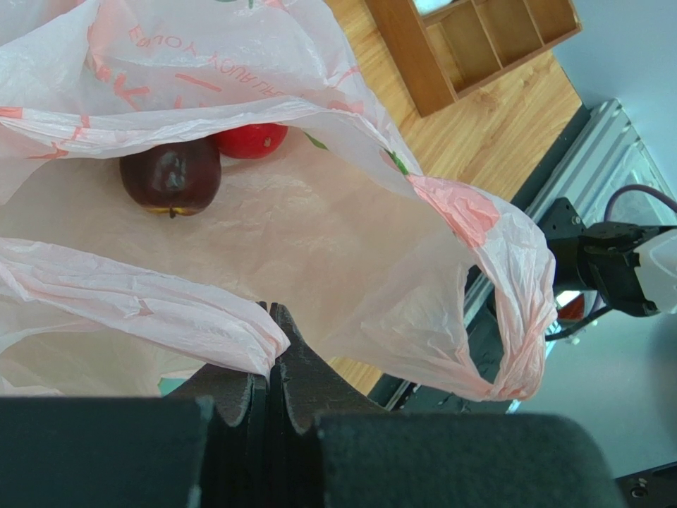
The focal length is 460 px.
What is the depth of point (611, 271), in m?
0.45
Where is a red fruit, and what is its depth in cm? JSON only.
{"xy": [250, 139], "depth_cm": 35.2}
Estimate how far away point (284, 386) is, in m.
0.08
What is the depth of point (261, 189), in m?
0.40
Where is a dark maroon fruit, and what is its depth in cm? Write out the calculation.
Position in the image: (171, 177)
Edge pixels: (125, 189), (221, 171)
Size in the image = sqrt((221 - 125)^2 + (189 - 171)^2) = 98 px
Physical size ≈ 7.1 cm
Depth = focal length * physical size / size in the image = 460 * 7.1 / 98 = 33.3 cm
